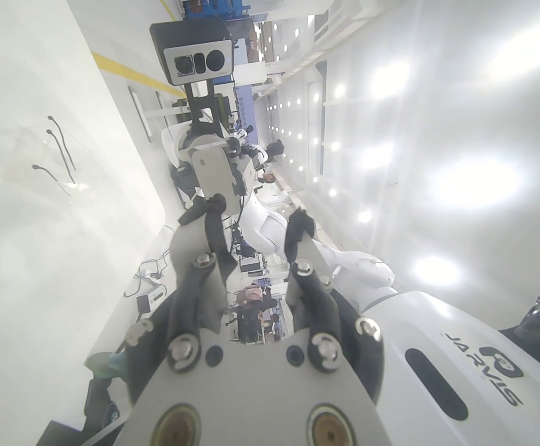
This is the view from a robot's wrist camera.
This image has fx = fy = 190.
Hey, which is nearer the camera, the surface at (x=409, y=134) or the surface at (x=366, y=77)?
the surface at (x=409, y=134)
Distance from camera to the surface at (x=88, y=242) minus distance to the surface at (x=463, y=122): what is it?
-2.4 m
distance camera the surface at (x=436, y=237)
3.4 m
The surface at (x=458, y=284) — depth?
3.3 m
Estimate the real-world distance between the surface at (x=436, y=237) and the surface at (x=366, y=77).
3.6 m
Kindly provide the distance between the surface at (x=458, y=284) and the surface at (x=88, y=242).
4.9 m
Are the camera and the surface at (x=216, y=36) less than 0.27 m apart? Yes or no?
yes
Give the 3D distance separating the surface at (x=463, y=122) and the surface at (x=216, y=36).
4.1 m
